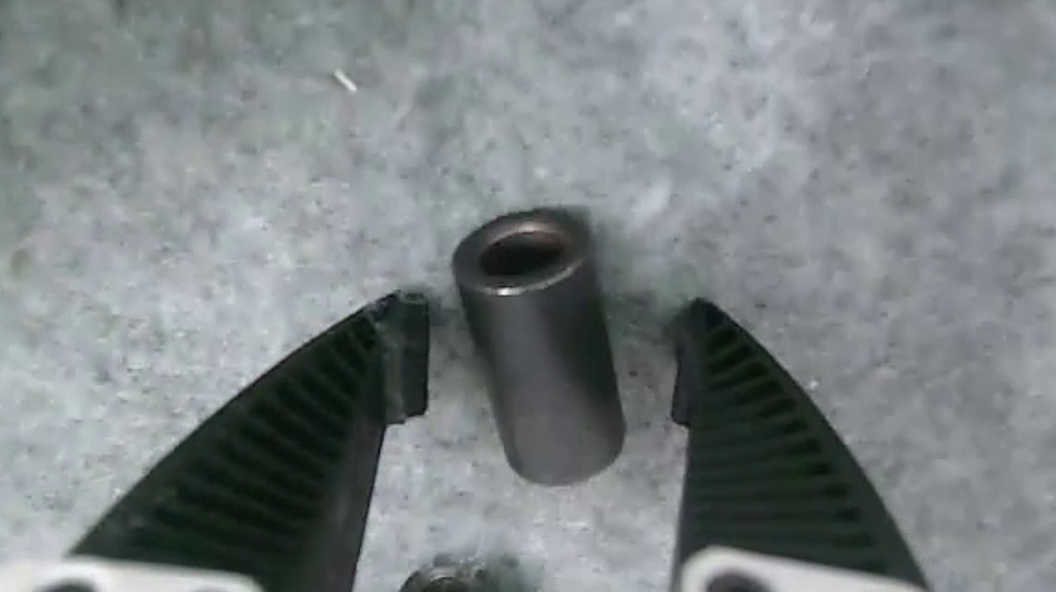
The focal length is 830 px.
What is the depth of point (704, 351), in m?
0.108
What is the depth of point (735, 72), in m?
0.101
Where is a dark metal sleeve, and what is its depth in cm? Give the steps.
Position in the image: (540, 366)
Edges: (514, 212), (568, 483)
Apparent size = sqrt((568 - 514)^2 + (483 - 212)^2) = 276 px
True size: about 3.8 cm
Depth = focal length * true size / apparent size = 830 * 3.8 / 276 = 11.4 cm
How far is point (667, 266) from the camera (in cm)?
11.4
